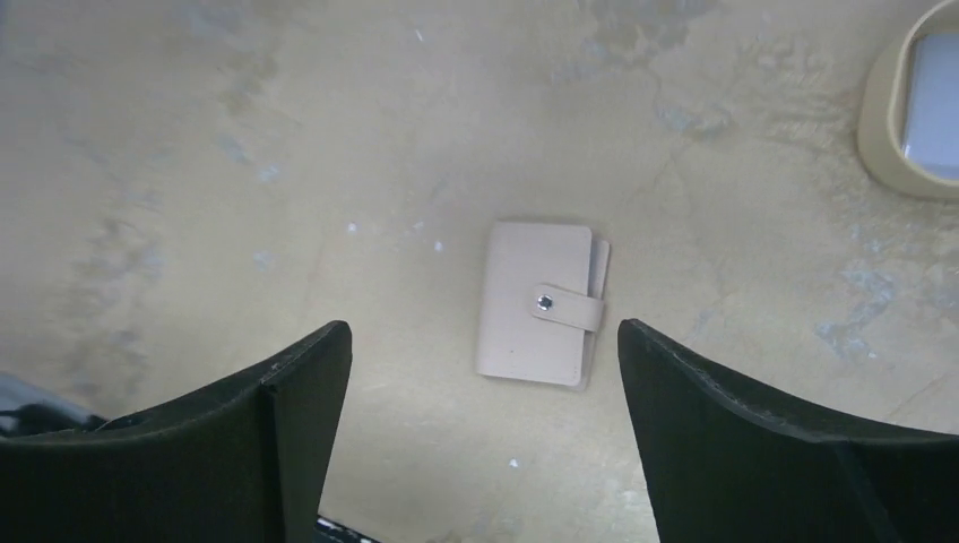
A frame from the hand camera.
<question>Getting the card holder located at (547, 259) to the beige tray located at (887, 163) means moving it which way on screen, right or left?
A: right
B: left</question>
<answer>A</answer>
<question>Does the card holder located at (547, 259) come in narrower than 1.5 inches?
A: No
B: Yes</question>
<answer>A</answer>
<question>Compared with the beige tray located at (887, 163), is the card holder located at (547, 259) down or up in the picture?
A: up
B: down</question>
<answer>B</answer>
